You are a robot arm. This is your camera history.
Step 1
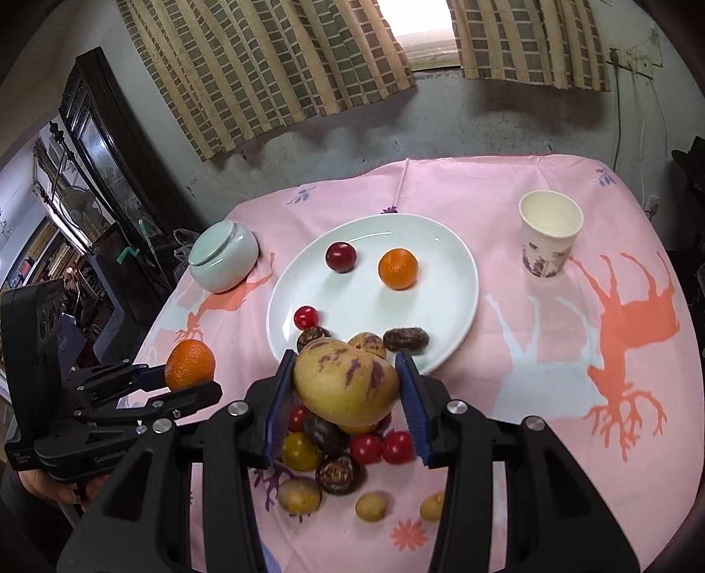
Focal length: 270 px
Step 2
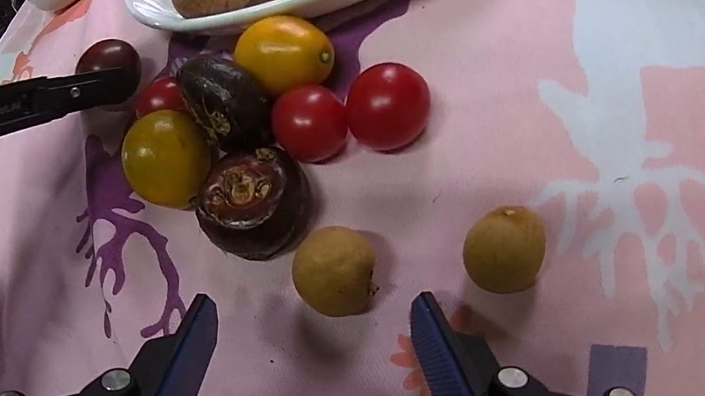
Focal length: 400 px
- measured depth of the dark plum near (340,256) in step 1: 14 in
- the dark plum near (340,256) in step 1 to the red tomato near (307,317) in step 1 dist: 4 in
